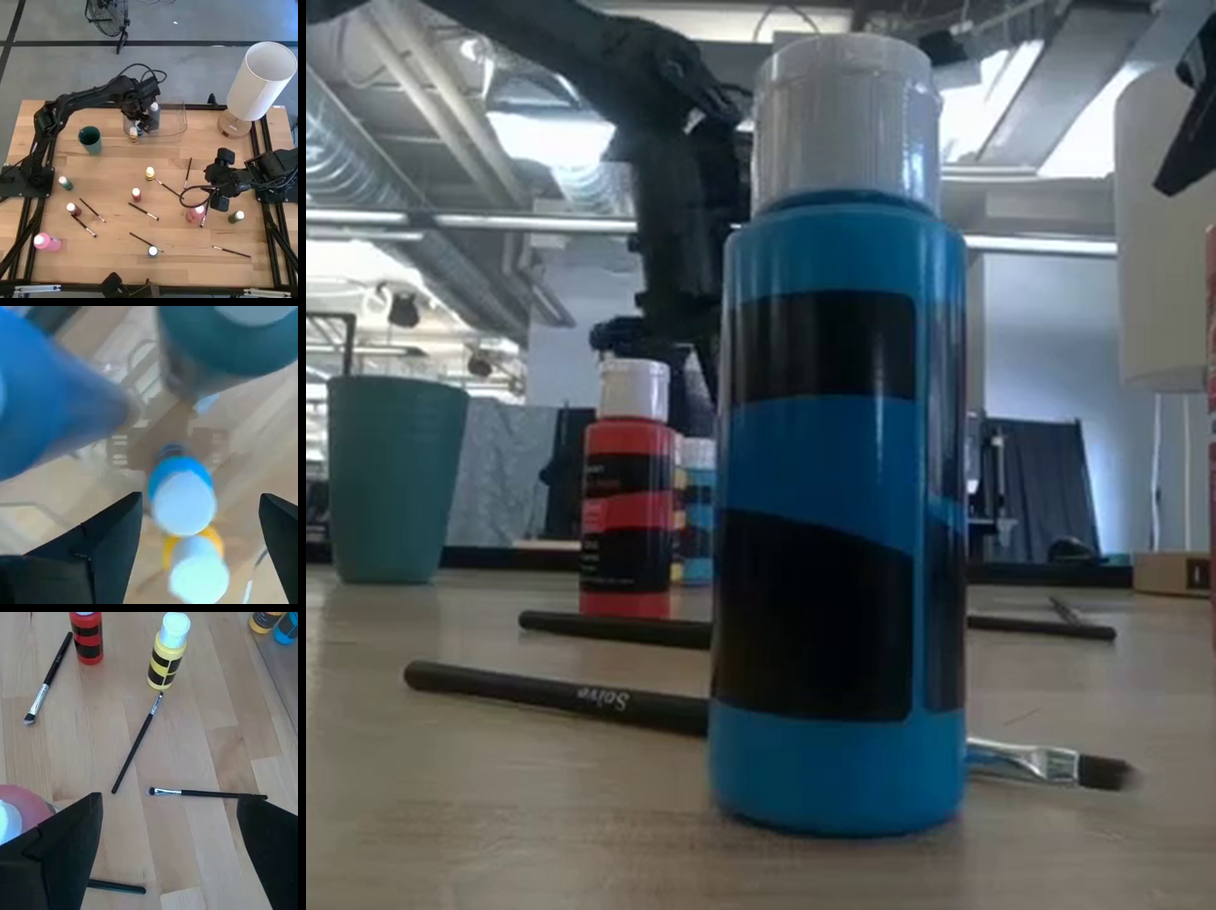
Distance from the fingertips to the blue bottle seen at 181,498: 0.9 cm.
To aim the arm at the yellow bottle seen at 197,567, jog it 0.0 cm to the left and 3.2 cm down.
